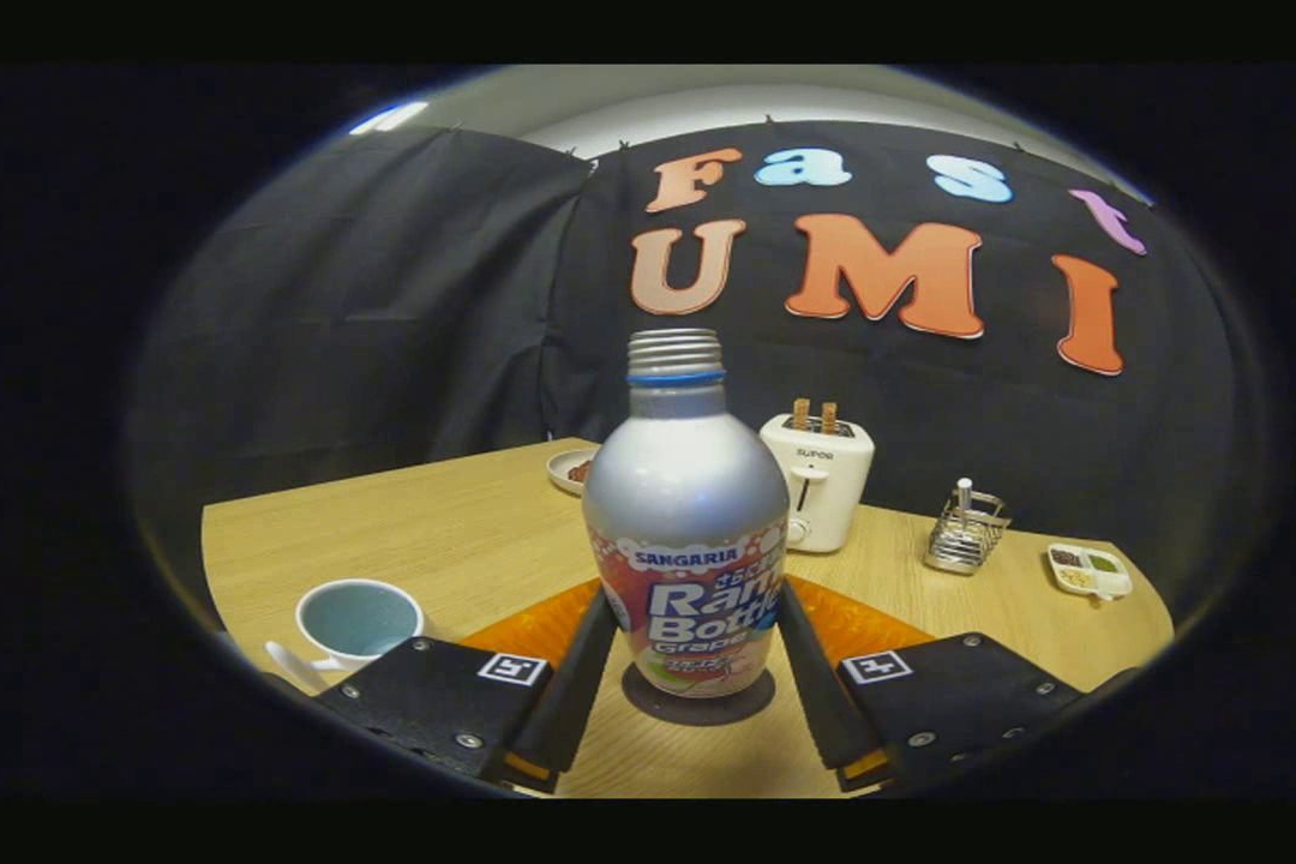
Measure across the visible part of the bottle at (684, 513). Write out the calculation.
Real span ≈ 5.8 cm
Edge pixels: (583, 513), (786, 513)
Span in pixels = 786 − 583 = 203 px
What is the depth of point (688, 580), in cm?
10.2
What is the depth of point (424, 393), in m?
0.708
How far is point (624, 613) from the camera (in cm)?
11.7
